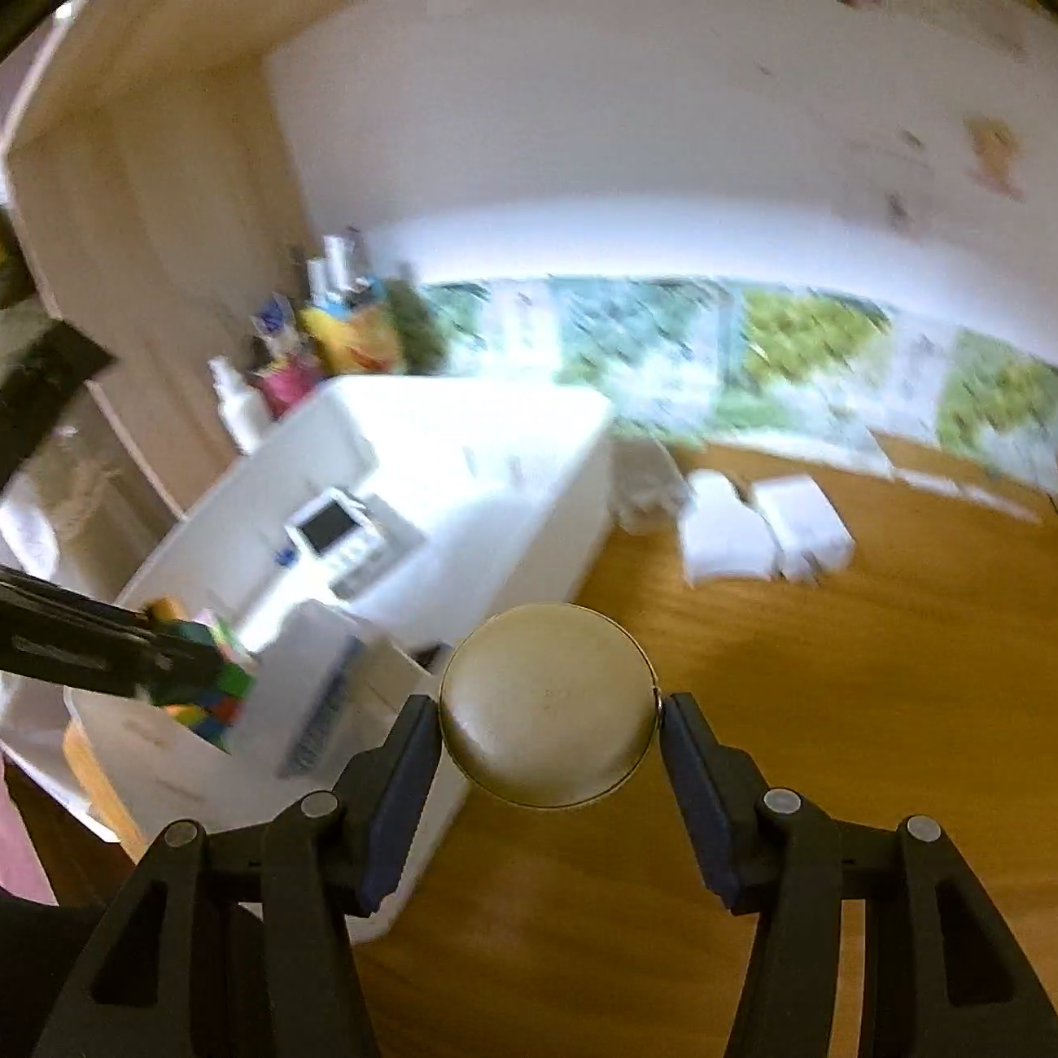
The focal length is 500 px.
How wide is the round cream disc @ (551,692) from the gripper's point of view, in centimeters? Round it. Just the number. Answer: 5
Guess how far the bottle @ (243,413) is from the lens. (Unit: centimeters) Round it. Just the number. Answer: 38
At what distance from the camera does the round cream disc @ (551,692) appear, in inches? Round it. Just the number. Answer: 4
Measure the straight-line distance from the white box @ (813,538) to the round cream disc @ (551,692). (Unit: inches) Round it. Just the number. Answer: 8
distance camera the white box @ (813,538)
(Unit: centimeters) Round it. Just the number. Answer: 26
